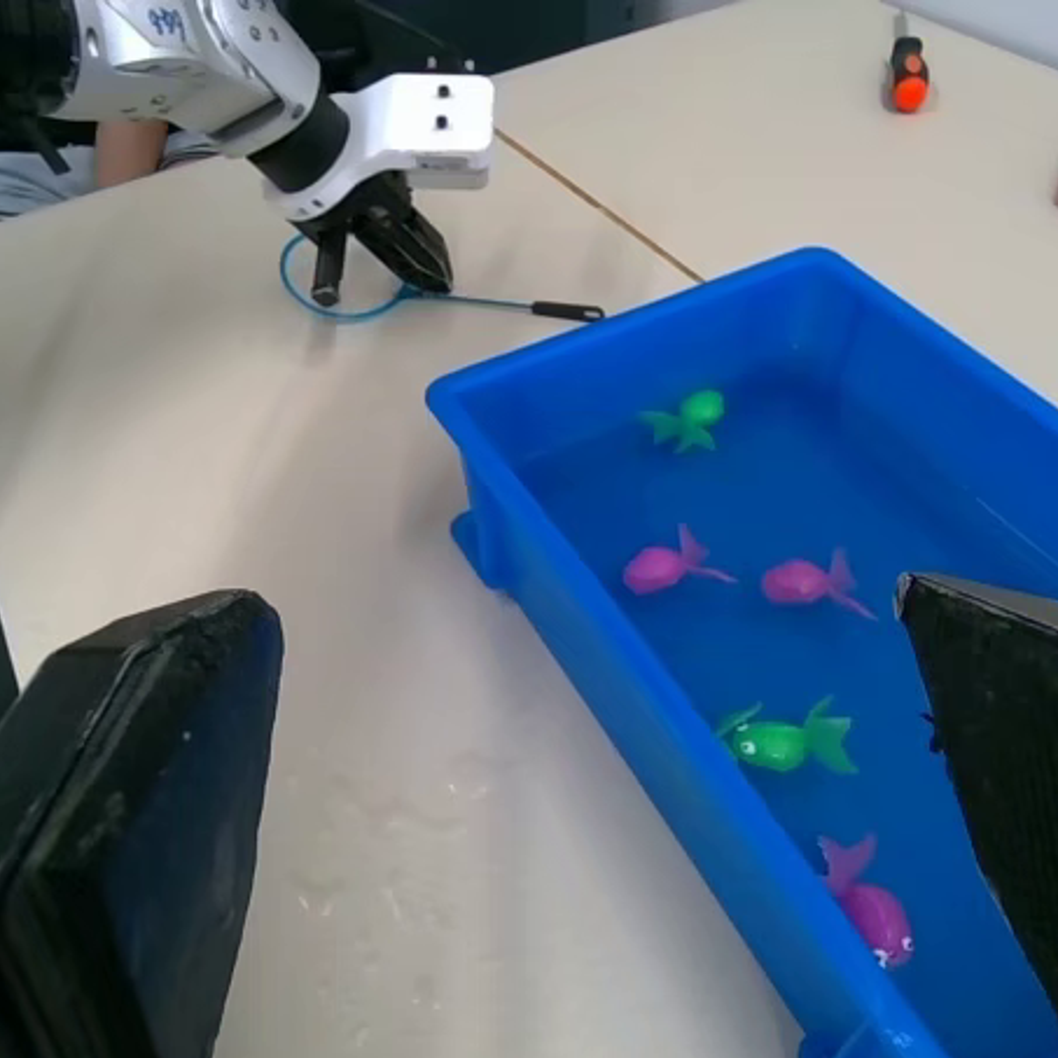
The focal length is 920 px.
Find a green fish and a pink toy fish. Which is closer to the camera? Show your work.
Green fish: pixel (685, 426), depth ≈ 40.9 cm
Pink toy fish: pixel (659, 566), depth ≈ 35.8 cm
Compare the depths: 35.8 < 40.9
Closer: pink toy fish
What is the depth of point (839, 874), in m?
0.289
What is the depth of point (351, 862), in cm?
31.2
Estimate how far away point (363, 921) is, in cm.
29.8
